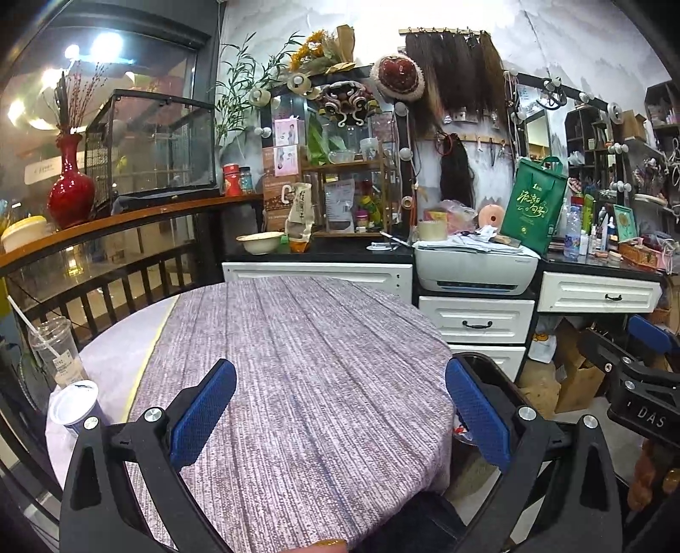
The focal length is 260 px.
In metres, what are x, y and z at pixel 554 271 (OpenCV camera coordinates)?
(0.732, -0.048, 0.672)

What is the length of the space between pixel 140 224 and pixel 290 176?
0.694m

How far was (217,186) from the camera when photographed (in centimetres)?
112.6

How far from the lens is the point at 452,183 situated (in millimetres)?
1002

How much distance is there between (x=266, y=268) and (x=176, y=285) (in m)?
0.907

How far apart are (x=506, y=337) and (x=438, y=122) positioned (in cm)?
94.2

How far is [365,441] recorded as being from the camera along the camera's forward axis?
0.765 ft

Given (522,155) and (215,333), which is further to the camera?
(522,155)

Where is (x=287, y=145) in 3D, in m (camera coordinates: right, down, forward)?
(-0.259, -0.675, 1.110)

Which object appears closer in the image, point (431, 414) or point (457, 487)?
point (431, 414)

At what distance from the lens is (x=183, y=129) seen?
42.65 inches

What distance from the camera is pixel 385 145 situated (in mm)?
1031

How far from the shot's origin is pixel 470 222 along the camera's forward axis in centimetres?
90.7

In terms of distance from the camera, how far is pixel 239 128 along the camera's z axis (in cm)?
124.7

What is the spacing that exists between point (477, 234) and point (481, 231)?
5.1cm

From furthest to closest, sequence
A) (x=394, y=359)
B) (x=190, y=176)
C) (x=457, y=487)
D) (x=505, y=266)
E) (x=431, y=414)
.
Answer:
(x=190, y=176), (x=505, y=266), (x=457, y=487), (x=394, y=359), (x=431, y=414)

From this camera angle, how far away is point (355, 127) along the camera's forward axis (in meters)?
1.050
